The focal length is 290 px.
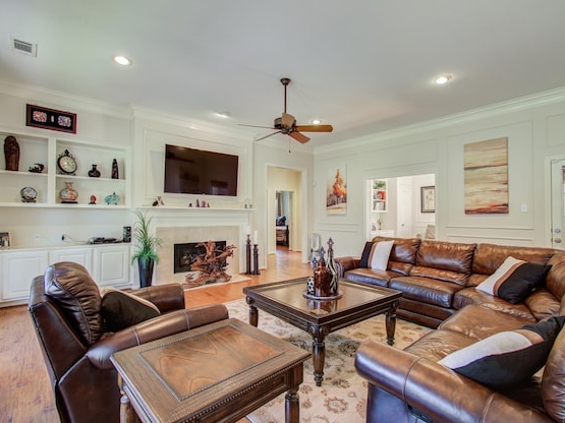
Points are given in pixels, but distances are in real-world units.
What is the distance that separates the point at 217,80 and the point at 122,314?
2.97 m

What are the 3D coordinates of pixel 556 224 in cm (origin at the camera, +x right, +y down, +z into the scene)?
(370, 17, 372)

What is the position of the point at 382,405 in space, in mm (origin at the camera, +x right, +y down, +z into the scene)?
(486, 940, 1385)

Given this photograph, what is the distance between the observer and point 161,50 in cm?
303

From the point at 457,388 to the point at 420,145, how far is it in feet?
16.0

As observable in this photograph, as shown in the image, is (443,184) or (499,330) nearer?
(499,330)

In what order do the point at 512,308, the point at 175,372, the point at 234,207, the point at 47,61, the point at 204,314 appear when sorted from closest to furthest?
1. the point at 175,372
2. the point at 204,314
3. the point at 512,308
4. the point at 47,61
5. the point at 234,207

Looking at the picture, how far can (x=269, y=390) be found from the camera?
4.17 ft

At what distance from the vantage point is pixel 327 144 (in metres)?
6.86

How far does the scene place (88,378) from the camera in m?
1.51

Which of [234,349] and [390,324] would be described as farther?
[390,324]

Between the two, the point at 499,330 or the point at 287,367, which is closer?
the point at 287,367

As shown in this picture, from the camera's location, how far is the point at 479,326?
198 centimetres

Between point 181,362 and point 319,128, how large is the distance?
3.12 metres

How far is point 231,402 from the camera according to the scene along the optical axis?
1139mm

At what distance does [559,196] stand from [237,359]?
15.3 ft

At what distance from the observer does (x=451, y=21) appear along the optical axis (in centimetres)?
242

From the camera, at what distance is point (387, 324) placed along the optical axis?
263 cm

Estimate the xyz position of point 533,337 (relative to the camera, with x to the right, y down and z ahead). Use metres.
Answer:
(1.02, 0.51, 1.13)

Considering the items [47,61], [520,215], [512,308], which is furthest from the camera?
[520,215]

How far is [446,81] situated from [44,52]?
4.54 metres

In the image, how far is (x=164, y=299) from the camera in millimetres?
2441

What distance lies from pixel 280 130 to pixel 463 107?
2.87 m
